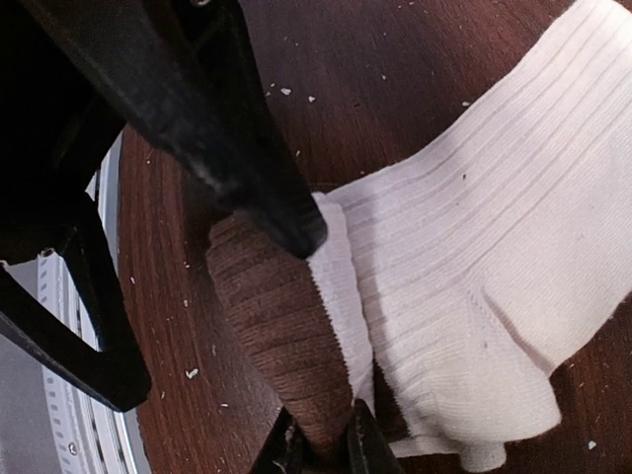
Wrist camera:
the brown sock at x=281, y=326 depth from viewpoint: 3 inches.
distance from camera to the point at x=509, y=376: 3 inches.
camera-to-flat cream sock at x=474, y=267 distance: 4 inches.
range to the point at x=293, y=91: 5 inches.
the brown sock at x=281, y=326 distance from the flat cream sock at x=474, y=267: 2 inches.
